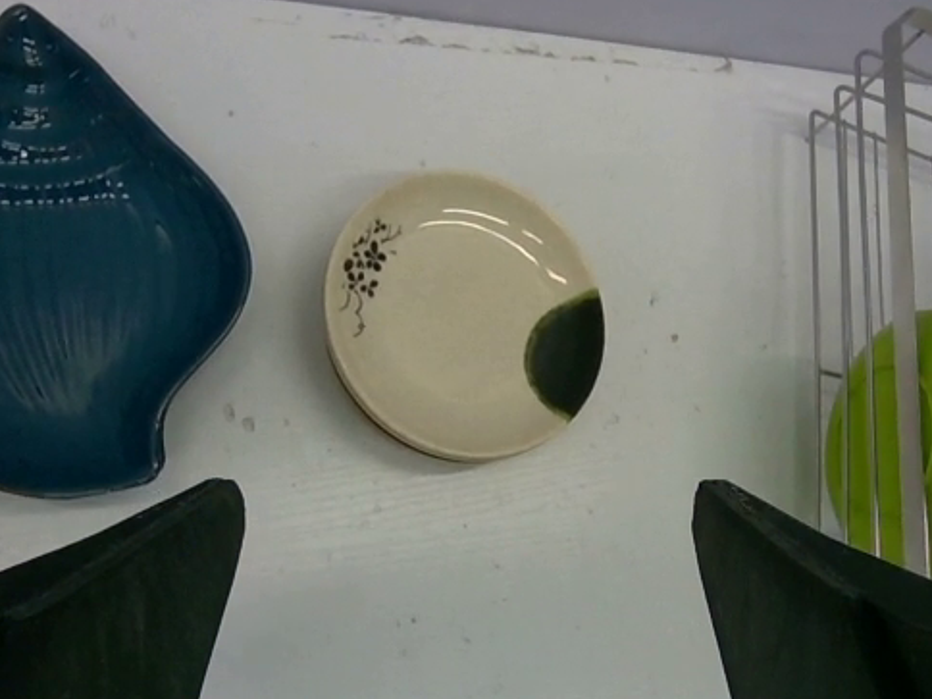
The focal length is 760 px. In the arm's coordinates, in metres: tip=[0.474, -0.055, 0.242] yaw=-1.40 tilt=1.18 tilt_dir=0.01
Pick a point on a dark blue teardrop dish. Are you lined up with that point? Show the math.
Dark blue teardrop dish: at (37, 258)
Spot straight below the gripper: (306, 565)
Offset right in the image: about -0.126 m
Offset up in the image: about 0.122 m
Image right, in the arm's axes = (cos(yaw), sin(yaw)) = (cos(-1.40), sin(-1.40)) = (0.170, -0.985)
Image up, in the arm's axes = (-sin(yaw), cos(yaw)) = (0.985, 0.170)
Move = offset right * image right + offset up * image up = -0.126 * (0.170, -0.985) + 0.122 * (0.985, 0.170) = (0.099, 0.145) m
Goal = tip + move = (0.474, -0.055) + (0.099, 0.145) = (0.573, 0.090) m
Length of the move = sqrt(0.099^2 + 0.145^2) = 0.176 m
Lined up (within 0.02 m)? 0.176 >= 0.02, so no
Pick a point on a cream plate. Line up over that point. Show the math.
Cream plate: at (465, 316)
Spot straight below the gripper: (306, 565)
Offset right in the image: about 0.070 m
Offset up in the image: about 0.129 m
Image right, in the arm's axes = (cos(yaw), sin(yaw)) = (cos(-1.40), sin(-1.40)) = (0.170, -0.985)
Image up, in the arm's axes = (-sin(yaw), cos(yaw)) = (0.985, 0.170)
Move = offset right * image right + offset up * image up = 0.070 * (0.170, -0.985) + 0.129 * (0.985, 0.170) = (0.139, -0.047) m
Goal = tip + move = (0.474, -0.055) + (0.139, -0.047) = (0.613, -0.102) m
Length of the move = sqrt(0.139^2 + (-0.047)^2) = 0.147 m
Lined up already (within 0.02 m)? 0.147 >= 0.02, so no
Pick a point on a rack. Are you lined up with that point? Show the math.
Rack: at (894, 230)
Spot straight below the gripper: (306, 565)
Offset right in the image: about 0.301 m
Offset up in the image: about 0.187 m
Image right, in the arm's axes = (cos(yaw), sin(yaw)) = (cos(-1.40), sin(-1.40)) = (0.170, -0.985)
Image up, in the arm's axes = (-sin(yaw), cos(yaw)) = (0.985, 0.170)
Move = offset right * image right + offset up * image up = 0.301 * (0.170, -0.985) + 0.187 * (0.985, 0.170) = (0.235, -0.265) m
Goal = tip + move = (0.474, -0.055) + (0.235, -0.265) = (0.709, -0.320) m
Length of the move = sqrt(0.235^2 + (-0.265)^2) = 0.354 m
Lined up (within 0.02 m)? 0.354 >= 0.02, so no
